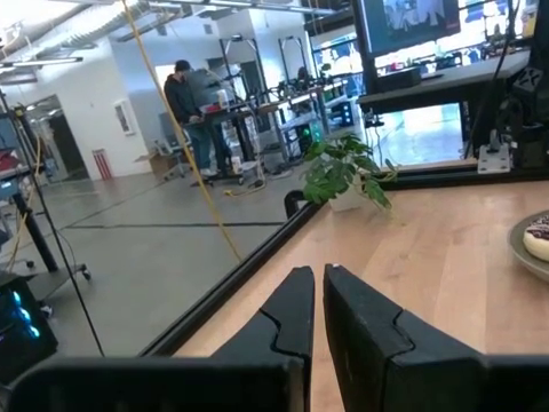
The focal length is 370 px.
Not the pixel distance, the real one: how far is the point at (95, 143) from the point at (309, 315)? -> 5.62 meters
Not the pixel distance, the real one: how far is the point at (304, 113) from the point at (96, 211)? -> 2.48 meters
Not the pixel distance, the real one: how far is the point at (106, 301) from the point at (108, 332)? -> 0.37 meters
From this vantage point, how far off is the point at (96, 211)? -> 4.05 meters
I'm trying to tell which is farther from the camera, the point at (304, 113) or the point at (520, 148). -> The point at (304, 113)
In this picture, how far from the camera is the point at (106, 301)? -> 2.21 meters
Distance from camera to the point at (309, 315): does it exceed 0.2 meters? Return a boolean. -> False
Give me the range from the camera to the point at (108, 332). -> 1.88 meters
